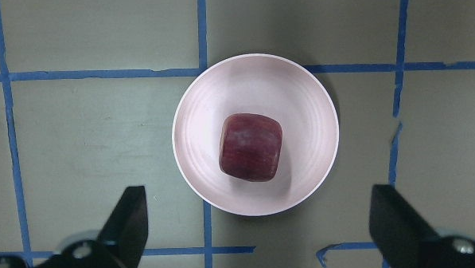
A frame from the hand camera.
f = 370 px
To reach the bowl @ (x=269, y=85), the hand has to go right.
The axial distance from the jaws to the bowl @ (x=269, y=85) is 293 mm.
